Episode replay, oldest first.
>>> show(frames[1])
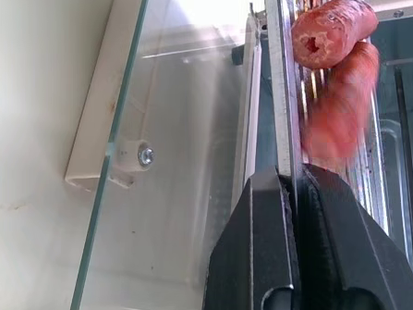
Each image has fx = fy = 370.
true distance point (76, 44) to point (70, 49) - 5mm
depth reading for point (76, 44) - 181mm
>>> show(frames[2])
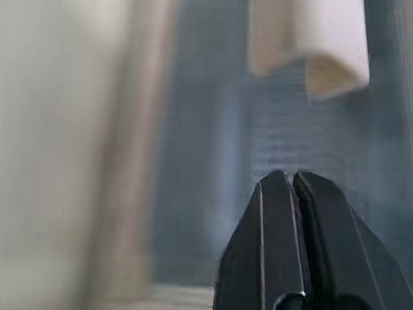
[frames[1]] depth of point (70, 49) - 177mm
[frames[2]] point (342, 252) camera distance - 61mm
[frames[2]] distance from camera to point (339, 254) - 61mm
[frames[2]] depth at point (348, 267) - 59mm
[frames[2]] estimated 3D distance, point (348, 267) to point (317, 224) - 10mm
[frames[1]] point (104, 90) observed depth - 182mm
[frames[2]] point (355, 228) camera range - 68mm
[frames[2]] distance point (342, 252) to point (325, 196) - 15mm
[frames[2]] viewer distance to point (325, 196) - 74mm
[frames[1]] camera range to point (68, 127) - 172mm
